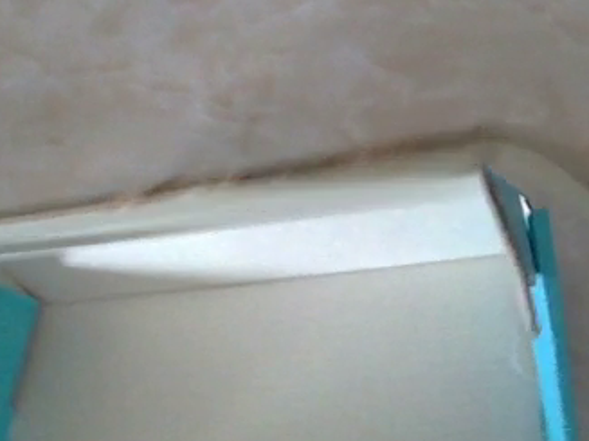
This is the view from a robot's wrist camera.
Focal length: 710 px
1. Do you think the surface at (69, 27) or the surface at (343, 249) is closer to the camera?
The surface at (343, 249)
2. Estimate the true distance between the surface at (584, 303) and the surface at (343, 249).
Approximately 0.080 m
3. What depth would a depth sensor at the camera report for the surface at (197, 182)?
Approximately 0.289 m
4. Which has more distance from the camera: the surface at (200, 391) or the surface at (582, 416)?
The surface at (200, 391)
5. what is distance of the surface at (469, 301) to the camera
Approximately 0.227 m
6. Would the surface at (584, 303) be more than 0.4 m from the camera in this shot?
No
